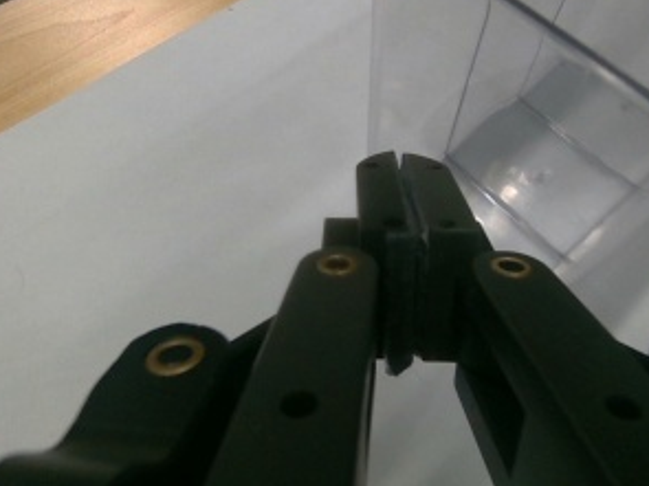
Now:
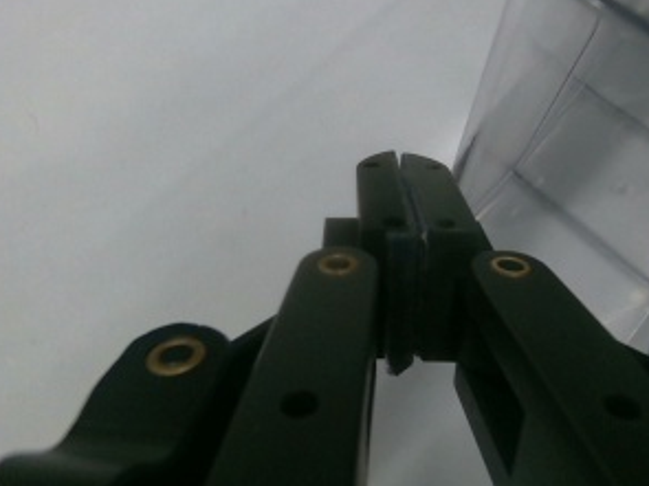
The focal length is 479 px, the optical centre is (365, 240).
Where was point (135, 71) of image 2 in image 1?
[137, 226]
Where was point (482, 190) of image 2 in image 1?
hidden
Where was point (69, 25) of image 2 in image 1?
[77, 170]
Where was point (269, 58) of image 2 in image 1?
[275, 222]
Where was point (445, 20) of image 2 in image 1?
hidden
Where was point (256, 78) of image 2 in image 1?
[259, 243]
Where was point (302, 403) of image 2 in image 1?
on the gripper
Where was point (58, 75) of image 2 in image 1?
[57, 224]
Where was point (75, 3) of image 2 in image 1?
[87, 147]
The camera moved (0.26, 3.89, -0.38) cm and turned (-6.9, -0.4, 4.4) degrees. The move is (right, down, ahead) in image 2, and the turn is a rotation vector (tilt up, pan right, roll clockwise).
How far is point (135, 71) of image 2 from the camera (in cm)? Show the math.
Same point in image 1: (137, 226)
Lens distortion: small
Without the rotation = (137, 226) rotated by (6.9, 0.4, -4.4) degrees = (137, 186)
Disparity in y = 186 - 71 = 115 px
Pixels from centre = 186 - 240 = -54 px
Depth = (focal length * move down - pixels from centre * move ahead) / disparity = (479 * 3.89 - (-54) * (-0.38)) / 115 = (1863.31 - 20.52) / 115 = 1842.79 / 115 = 16.0 cm
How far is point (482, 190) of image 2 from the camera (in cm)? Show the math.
Same point in image 1: hidden, so can't triangulate
Depth by eye ~ 15.2 cm
